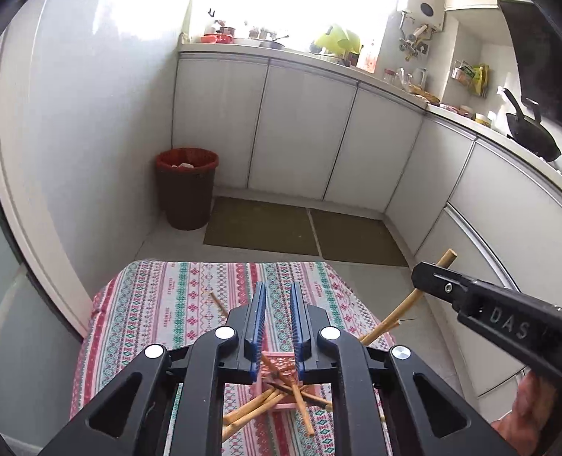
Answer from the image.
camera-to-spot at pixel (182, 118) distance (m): 0.893
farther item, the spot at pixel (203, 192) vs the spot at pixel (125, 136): spot at pixel (203, 192)
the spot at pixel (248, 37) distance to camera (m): 1.074
